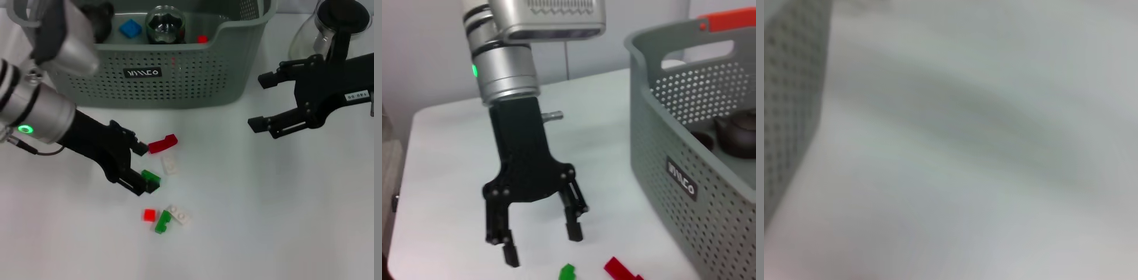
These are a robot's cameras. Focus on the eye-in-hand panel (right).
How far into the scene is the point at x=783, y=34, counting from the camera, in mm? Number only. 192
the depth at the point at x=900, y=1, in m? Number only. 0.442
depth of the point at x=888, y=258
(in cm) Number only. 27.2
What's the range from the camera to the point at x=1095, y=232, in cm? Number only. 32.0
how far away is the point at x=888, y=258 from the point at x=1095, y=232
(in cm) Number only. 14.1
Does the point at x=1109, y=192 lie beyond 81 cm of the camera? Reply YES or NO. NO
